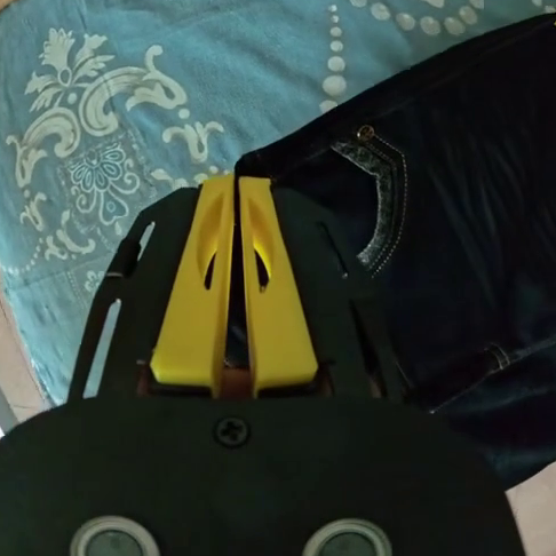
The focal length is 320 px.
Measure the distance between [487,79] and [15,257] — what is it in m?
0.677

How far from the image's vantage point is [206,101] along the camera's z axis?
308 millimetres

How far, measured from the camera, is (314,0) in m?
0.260

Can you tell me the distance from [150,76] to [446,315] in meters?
0.436

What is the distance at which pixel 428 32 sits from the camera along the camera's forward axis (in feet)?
0.852

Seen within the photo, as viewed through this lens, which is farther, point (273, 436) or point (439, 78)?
point (439, 78)

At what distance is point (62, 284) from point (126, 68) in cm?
31.2

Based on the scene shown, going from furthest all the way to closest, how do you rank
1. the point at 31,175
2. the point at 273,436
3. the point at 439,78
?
the point at 31,175 > the point at 439,78 > the point at 273,436

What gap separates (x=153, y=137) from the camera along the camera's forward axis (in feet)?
1.070

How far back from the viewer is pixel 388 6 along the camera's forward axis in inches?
10.01

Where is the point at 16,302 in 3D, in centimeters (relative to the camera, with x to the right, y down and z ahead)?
(-41.7, 6.8, 42.2)

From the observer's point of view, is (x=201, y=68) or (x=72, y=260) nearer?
(x=201, y=68)

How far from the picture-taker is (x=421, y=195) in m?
0.307

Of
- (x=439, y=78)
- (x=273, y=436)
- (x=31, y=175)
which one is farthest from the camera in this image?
(x=31, y=175)

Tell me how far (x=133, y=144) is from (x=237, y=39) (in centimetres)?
17.5

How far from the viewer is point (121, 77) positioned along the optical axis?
305 millimetres

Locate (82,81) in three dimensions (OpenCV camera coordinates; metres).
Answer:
(-0.252, -0.242, 0.309)

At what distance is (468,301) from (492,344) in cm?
7.0

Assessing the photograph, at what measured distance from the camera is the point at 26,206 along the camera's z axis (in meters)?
0.369

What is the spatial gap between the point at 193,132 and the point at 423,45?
0.276 m

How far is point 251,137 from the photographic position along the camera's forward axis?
316 mm

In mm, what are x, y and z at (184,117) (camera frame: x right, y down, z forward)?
(-103, -176, 316)
